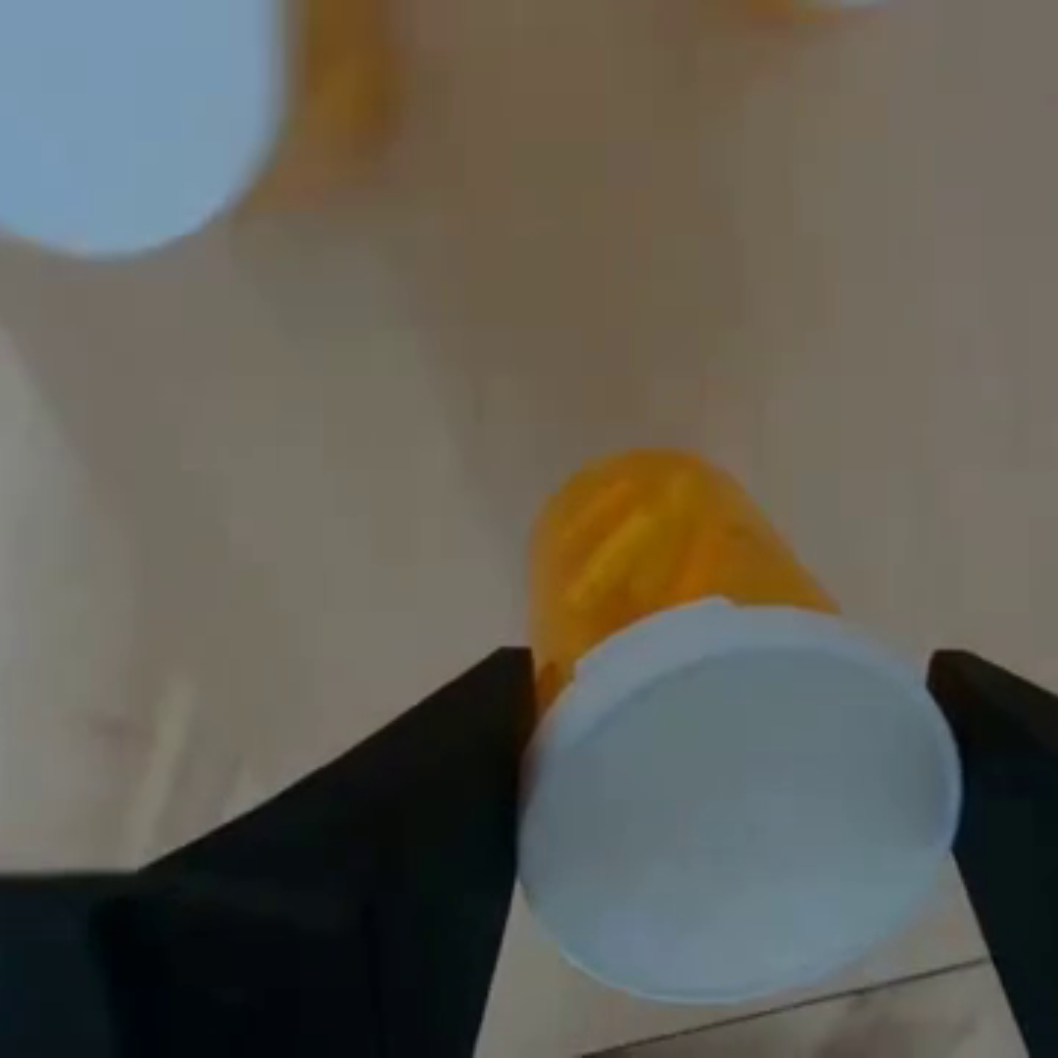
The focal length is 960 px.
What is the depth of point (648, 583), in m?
0.113
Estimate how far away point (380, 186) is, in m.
0.165
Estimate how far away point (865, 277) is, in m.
0.175
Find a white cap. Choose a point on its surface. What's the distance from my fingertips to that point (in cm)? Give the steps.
Where the fingertips would meet: at (746, 704), depth ≈ 11.0 cm
White cap: at (742, 797), depth ≈ 9.1 cm
Forward = object depth − fingertip depth = 9.1 − 11.0 = -1.9 cm
Right of the fingertips ≈ -0.2 cm
Down from the fingertips ≈ 0.6 cm
Total distance = √(forward² + right² + down²) = √((-1.9)² + (-0.2)² + 0.6²) = 2.0 cm
